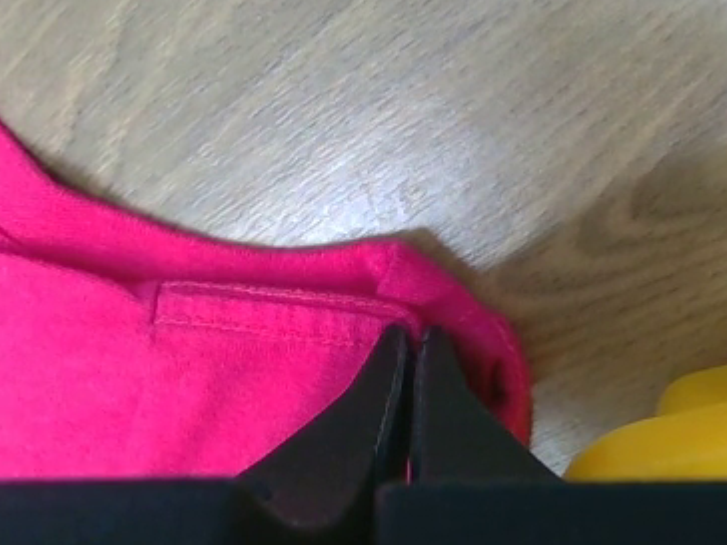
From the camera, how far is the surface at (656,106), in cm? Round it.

13 cm.

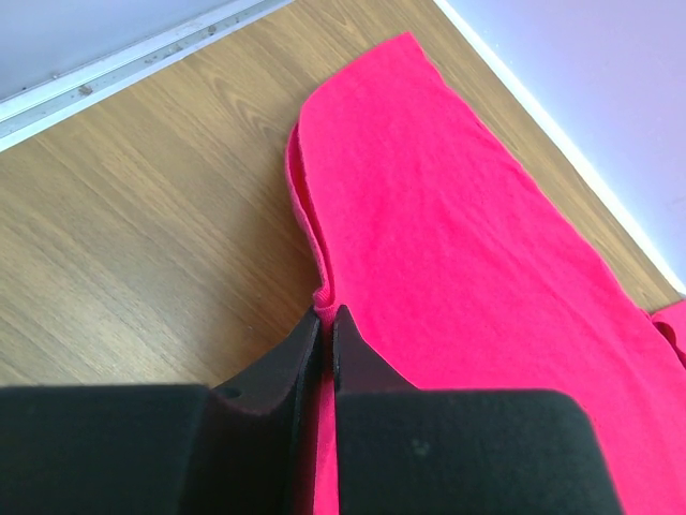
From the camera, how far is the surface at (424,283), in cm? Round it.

34 cm.

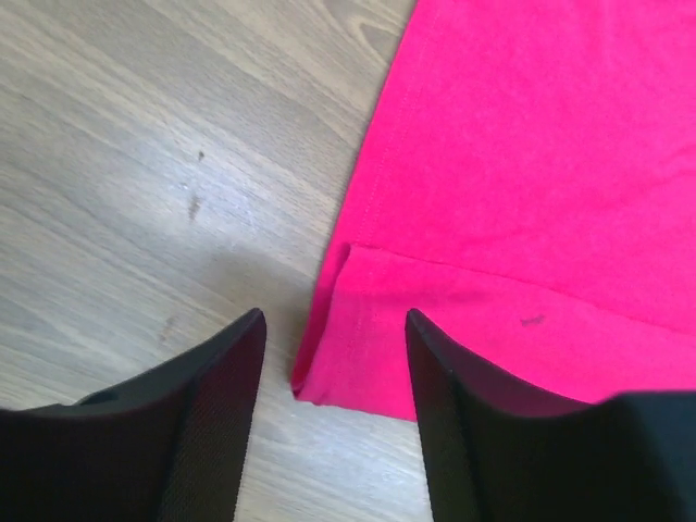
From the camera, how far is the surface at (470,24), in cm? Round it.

24 cm.

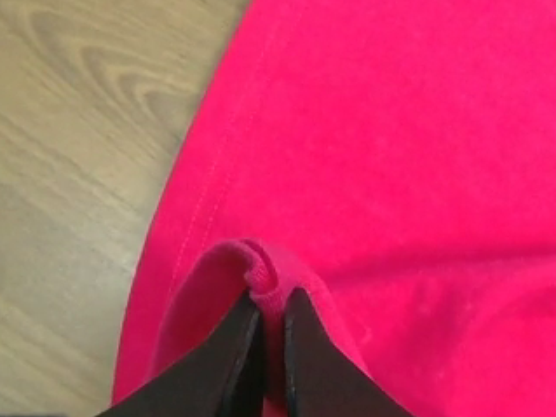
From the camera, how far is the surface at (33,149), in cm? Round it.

25 cm.

